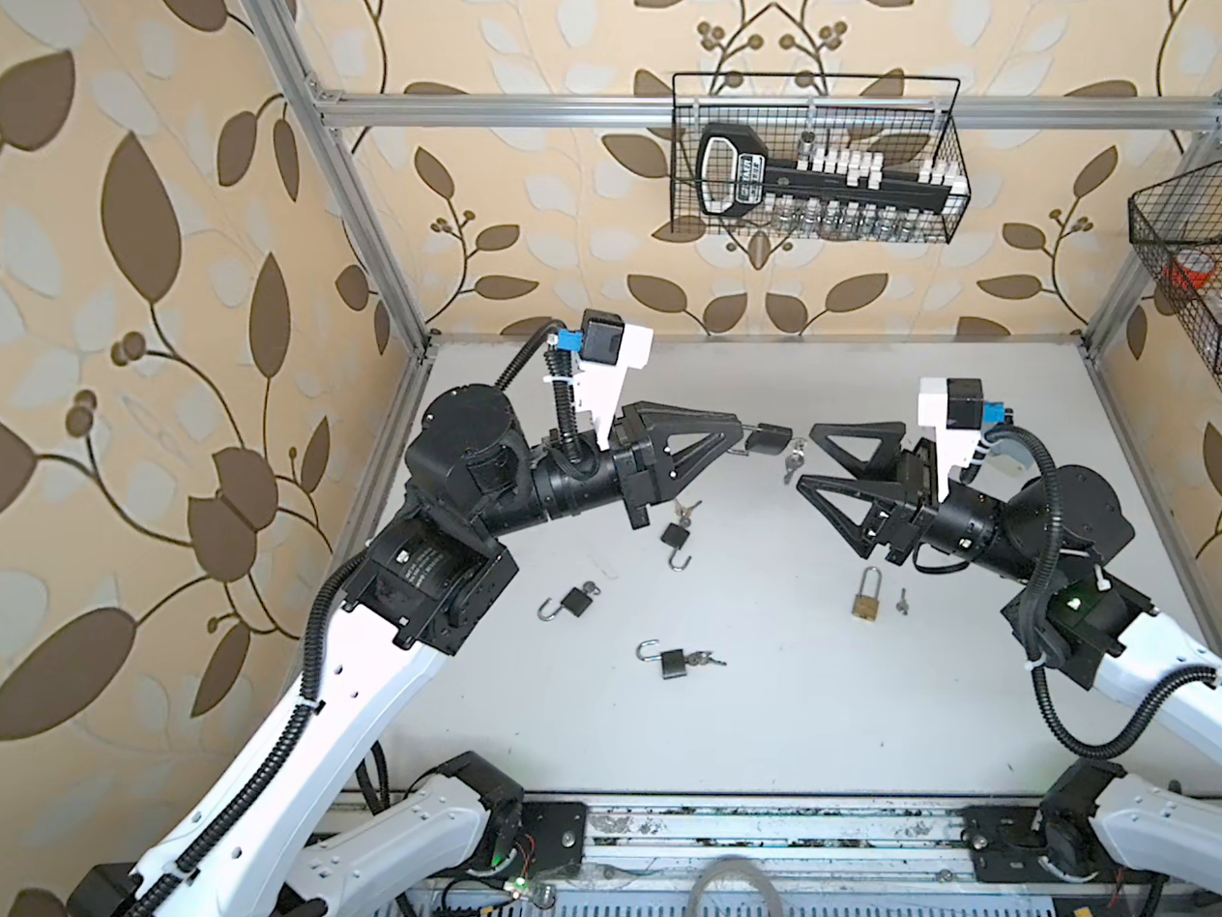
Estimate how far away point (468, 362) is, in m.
1.225
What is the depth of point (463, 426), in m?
0.439
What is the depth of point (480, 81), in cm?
92.7
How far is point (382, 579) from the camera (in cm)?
45.4
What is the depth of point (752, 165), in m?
0.849
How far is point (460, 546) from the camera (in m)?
0.476
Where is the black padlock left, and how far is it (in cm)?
(574, 602), 93.2 cm
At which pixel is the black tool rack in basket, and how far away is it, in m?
(819, 187), 0.865 m
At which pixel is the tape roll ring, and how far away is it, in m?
(733, 865), 0.742 m
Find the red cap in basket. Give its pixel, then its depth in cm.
(1194, 269), 89.2 cm
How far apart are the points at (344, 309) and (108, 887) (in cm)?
83.3
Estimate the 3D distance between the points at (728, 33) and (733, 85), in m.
0.065
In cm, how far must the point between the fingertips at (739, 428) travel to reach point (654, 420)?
7.2
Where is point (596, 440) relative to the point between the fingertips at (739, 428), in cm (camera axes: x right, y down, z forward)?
-10.2, 0.8, -5.1
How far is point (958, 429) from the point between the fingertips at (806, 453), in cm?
12.3
